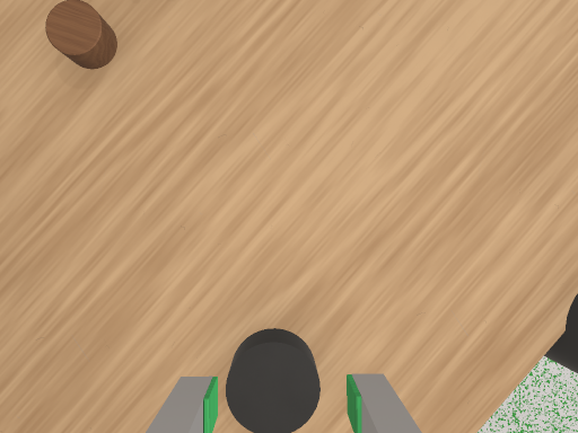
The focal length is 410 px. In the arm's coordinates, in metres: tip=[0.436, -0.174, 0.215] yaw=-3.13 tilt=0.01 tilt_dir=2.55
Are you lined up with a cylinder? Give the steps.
Cylinder: pixel (81, 34)
Spot straight below the gripper: (279, 311)
Offset right in the image ≈ -0.124 m
Offset up in the image ≈ 0.184 m
Image right, in the arm's axes = (cos(yaw), sin(yaw)) = (cos(-3.13), sin(-3.13)) = (-1.000, -0.012)
Image up, in the arm's axes = (-sin(yaw), cos(yaw)) = (0.012, -1.000)
Move = offset right × image right + offset up × image up = -0.124 × (-1.000, -0.012) + 0.184 × (0.012, -1.000) = (0.126, -0.183) m
Target = tip + move = (0.436, -0.174) + (0.126, -0.183) = (0.562, -0.357) m
Distance to move = √(0.126² + (-0.183)²) = 0.222 m
Lined up (within 0.02 m)? 0.222 ≥ 0.02, so no
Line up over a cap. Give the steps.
Cap: pixel (272, 382)
Spot straight below the gripper: (279, 311)
Offset right in the image ≈ -0.005 m
Offset up in the image ≈ -0.037 m
Image right, in the arm's axes = (cos(yaw), sin(yaw)) = (cos(-3.13), sin(-3.13)) = (-1.000, -0.012)
Image up, in the arm's axes = (-sin(yaw), cos(yaw)) = (0.012, -1.000)
Move = offset right × image right + offset up × image up = -0.005 × (-1.000, -0.012) + (-0.037) × (0.012, -1.000) = (0.005, 0.037) m
Target = tip + move = (0.436, -0.174) + (0.005, 0.037) = (0.441, -0.137) m
Distance to move = √(0.005² + 0.037²) = 0.037 m
Lined up before the move (within 0.02 m)? 0.037 ≥ 0.02, so no
